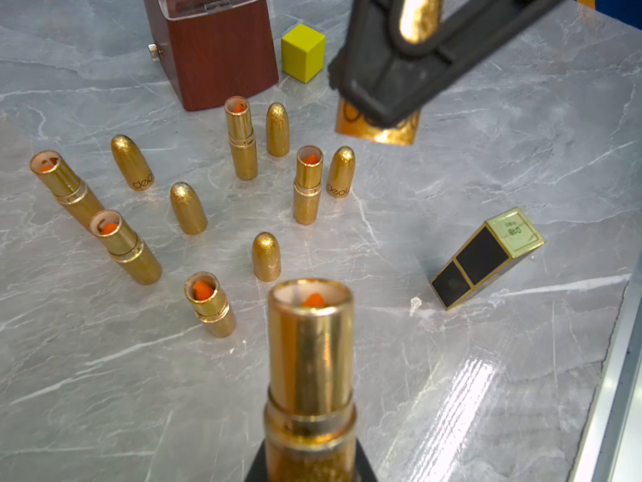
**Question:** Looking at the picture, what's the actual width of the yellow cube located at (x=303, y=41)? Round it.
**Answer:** Just about 4 centimetres.

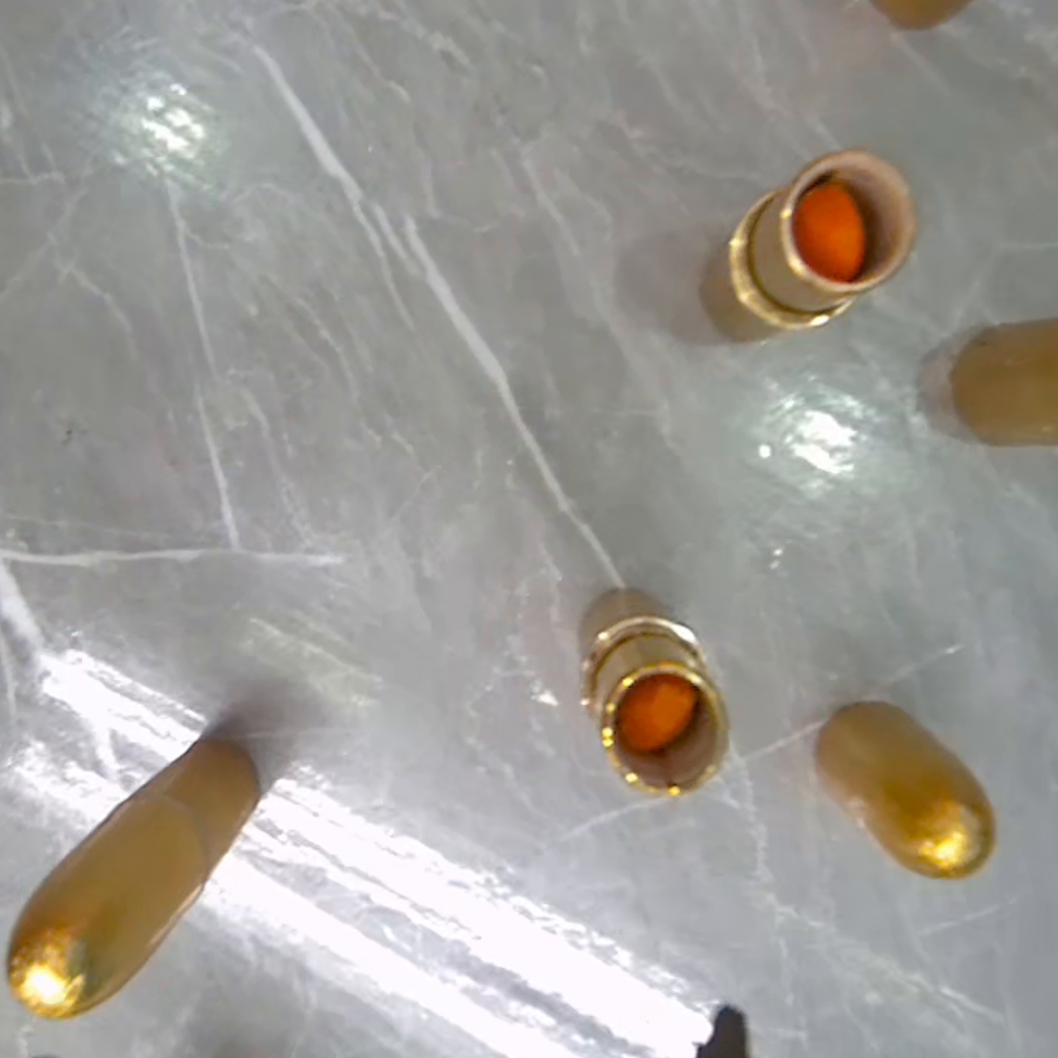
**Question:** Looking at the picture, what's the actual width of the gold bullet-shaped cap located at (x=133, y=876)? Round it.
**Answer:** Just about 2 centimetres.

